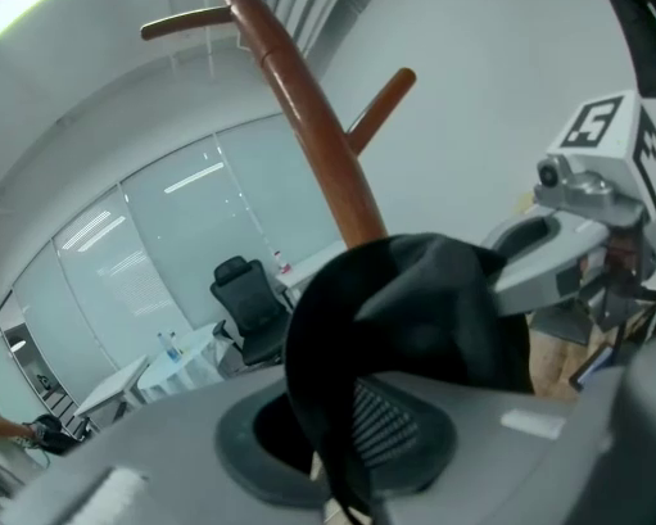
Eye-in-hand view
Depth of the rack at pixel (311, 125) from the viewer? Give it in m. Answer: 0.110 m
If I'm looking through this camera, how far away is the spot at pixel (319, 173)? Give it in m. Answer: 0.121 m
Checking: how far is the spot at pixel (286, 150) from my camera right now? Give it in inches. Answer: 76.1 in
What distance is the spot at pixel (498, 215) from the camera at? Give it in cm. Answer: 117.8 cm
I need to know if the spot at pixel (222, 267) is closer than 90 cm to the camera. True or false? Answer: false
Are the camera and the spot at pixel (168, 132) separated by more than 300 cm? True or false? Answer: false
